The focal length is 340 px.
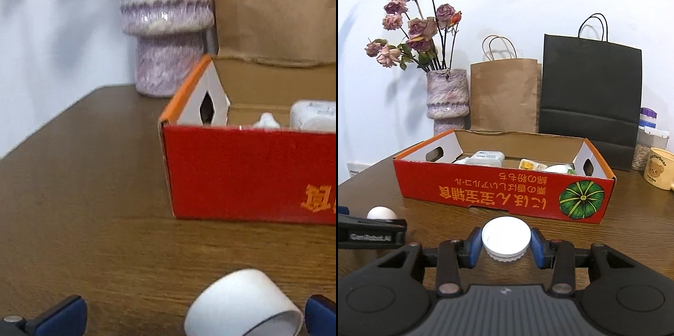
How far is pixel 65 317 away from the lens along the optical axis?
0.11 metres

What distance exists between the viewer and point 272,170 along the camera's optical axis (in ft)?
0.65

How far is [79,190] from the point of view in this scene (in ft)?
0.94

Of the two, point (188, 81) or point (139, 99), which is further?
point (139, 99)

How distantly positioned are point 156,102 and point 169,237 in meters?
0.29

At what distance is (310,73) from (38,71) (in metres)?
0.53

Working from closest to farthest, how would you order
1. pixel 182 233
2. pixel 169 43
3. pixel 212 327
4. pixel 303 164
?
pixel 212 327
pixel 303 164
pixel 182 233
pixel 169 43

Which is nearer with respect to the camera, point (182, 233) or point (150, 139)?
point (182, 233)

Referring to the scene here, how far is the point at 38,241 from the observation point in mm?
232

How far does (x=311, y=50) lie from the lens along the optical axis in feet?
1.41

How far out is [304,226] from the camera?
0.710ft

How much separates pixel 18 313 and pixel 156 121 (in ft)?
0.93

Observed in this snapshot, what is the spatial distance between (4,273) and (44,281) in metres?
0.04

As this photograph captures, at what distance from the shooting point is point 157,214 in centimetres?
24.6

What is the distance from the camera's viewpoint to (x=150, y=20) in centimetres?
42.7

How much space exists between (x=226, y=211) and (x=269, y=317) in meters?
0.12

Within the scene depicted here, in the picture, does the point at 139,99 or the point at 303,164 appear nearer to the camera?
the point at 303,164

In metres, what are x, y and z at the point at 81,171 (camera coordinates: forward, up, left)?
(0.319, -0.002, 0.082)

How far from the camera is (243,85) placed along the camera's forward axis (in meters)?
0.40

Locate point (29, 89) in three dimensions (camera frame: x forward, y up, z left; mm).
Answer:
(692, 176, 302)

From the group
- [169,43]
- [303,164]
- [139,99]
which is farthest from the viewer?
[139,99]

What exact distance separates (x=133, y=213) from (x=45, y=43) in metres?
0.53

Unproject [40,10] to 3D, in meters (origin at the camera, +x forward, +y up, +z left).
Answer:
(0.596, 0.319, 0.255)
